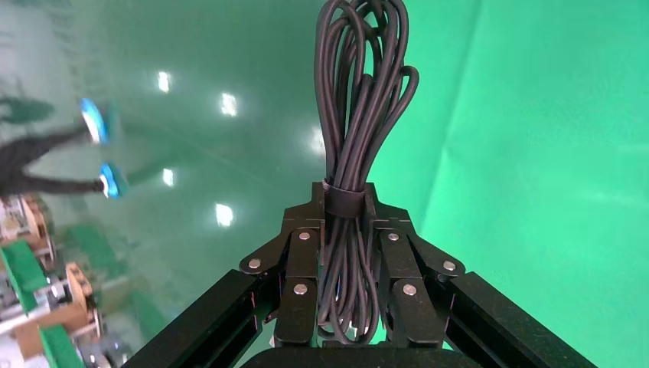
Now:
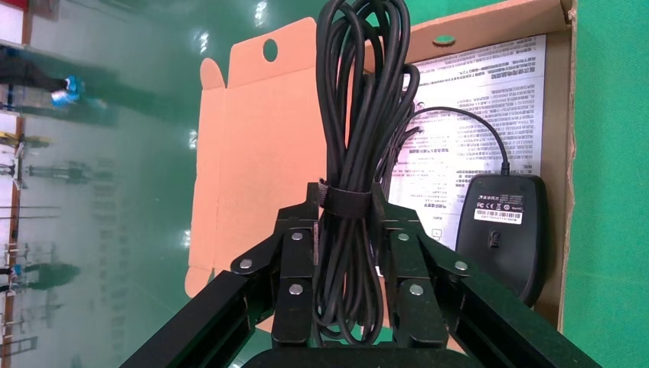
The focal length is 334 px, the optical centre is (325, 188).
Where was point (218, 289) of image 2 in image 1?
on the gripper
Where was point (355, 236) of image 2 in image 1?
moved
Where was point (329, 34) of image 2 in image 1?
moved
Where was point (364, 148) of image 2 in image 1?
moved
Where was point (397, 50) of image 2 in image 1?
moved
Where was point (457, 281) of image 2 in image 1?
on the gripper
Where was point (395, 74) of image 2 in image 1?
moved
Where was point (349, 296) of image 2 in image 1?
moved
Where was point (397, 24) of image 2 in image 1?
moved
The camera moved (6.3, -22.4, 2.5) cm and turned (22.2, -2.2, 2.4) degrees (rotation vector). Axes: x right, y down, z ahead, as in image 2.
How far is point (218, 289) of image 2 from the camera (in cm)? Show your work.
Match in image 1: it moves with the camera, so can't triangulate
Estimated depth ≈ 9.6 cm
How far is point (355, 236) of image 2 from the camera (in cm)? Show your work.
Match in image 1: it moved, so can't triangulate
Estimated depth ≈ 15.8 cm
